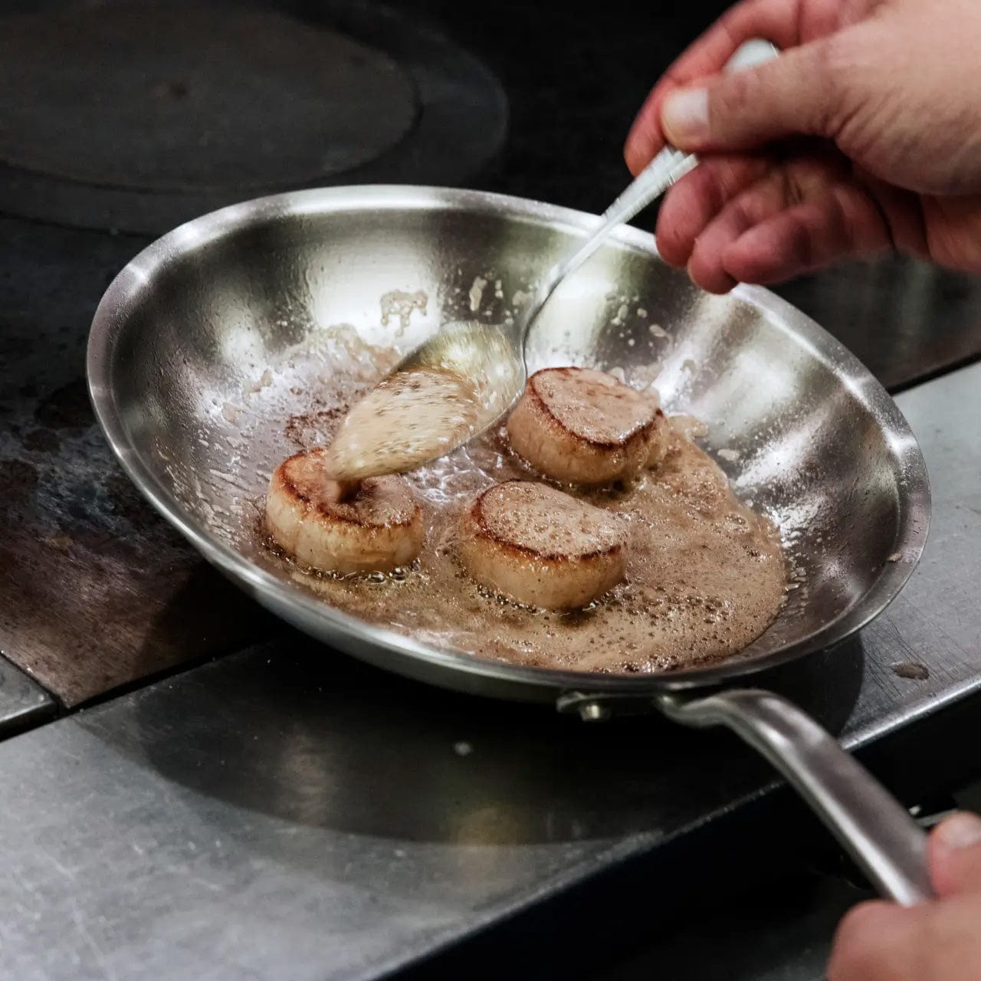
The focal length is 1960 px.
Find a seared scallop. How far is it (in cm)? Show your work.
Location: (542, 546)
Edges: (461, 526), (624, 565)
Span in pixels = sqrt((624 - 461)^2 + (565 - 526)^2) = 168 px
Real span ≈ 4.7 cm
Depth = focal length * real span / span in pixels = 1960 * 4.7 / 168 = 54.8 cm
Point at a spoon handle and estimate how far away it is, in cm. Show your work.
Location: (640, 192)
Edges: (522, 333), (769, 42)
Span in pixels = sqrt((769 - 522)^2 + (333 - 42)^2) = 382 px
Real span ≈ 11.6 cm
Depth = focal length * real span / span in pixels = 1960 * 11.6 / 382 = 59.5 cm
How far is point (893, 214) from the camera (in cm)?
61.2
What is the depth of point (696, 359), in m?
0.654
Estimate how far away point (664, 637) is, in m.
0.543
